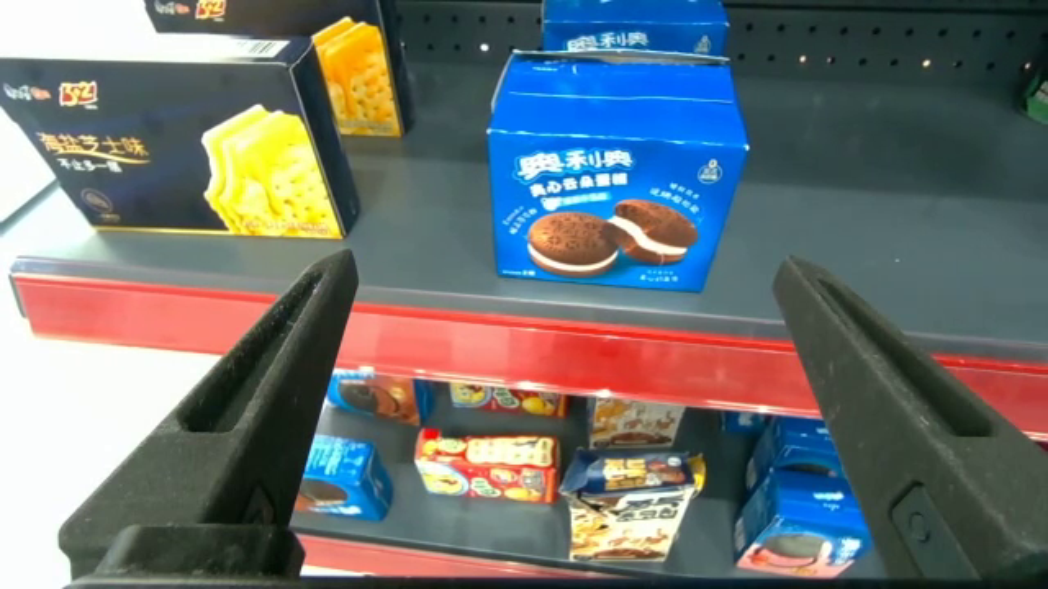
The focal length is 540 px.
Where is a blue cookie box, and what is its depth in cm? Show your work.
Location: (667, 25)
Edges: (542, 27), (727, 27)
Size in the image = 727 − 542 = 185 px
Actual size ≈ 9.3 cm
Depth = focal length × actual size ÷ size in the image = 540 × 9.3 ÷ 185 = 27.1 cm
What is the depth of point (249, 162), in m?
0.26
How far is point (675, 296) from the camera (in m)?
0.26
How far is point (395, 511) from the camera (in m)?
0.57
